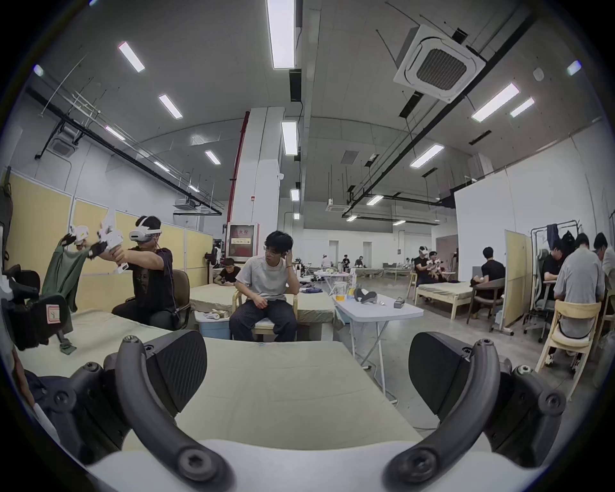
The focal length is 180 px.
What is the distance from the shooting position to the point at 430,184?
819.0cm

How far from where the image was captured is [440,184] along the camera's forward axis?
7.74 metres

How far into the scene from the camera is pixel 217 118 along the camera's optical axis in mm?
4515

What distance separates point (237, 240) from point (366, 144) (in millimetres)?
5790

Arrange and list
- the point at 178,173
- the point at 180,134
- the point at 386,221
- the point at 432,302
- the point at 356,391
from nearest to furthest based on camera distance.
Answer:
the point at 356,391 < the point at 432,302 < the point at 180,134 < the point at 178,173 < the point at 386,221

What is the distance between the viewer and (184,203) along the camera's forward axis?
753.9 centimetres

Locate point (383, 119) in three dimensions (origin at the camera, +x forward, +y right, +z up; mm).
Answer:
(4538, 2412, 4036)

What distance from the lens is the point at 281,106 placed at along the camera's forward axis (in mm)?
4346

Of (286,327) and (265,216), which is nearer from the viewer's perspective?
(286,327)

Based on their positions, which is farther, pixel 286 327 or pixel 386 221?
pixel 386 221

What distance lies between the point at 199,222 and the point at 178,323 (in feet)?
33.28

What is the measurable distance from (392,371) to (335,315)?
0.82 m

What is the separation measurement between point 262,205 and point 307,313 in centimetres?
311.3

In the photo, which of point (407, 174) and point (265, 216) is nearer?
point (265, 216)

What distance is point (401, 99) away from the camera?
3.55 m

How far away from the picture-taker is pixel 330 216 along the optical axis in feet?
33.22

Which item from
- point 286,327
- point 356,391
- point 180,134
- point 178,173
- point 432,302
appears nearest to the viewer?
point 356,391

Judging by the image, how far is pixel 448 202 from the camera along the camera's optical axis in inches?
224.04

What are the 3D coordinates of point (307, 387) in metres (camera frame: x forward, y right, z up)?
(0.569, -0.001, -0.545)

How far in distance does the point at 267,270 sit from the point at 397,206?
10.25 m

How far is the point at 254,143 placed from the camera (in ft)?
13.85

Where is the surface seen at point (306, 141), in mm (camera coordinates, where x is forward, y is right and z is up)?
(4711, -23, 3050)

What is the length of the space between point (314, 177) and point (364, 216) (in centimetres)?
354.7
